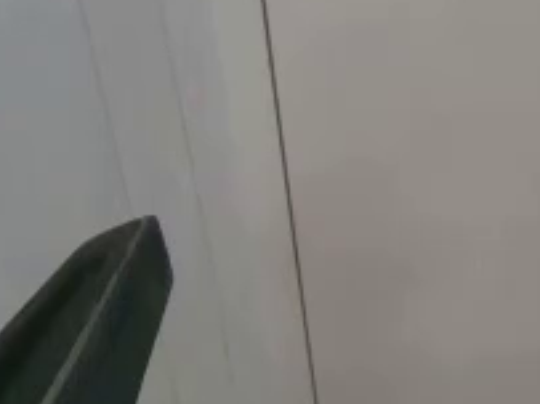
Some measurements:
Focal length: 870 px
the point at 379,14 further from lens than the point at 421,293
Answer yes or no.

No.

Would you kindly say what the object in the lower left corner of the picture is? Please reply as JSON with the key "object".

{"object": "dark gripper finger"}

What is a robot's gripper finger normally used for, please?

Grasping and holding objects

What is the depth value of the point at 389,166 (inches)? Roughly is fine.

26

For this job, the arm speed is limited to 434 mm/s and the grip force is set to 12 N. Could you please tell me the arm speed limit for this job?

434 mm/s

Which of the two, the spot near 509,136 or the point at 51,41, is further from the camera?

spot near 509,136

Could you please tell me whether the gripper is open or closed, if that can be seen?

Can't tell from this view

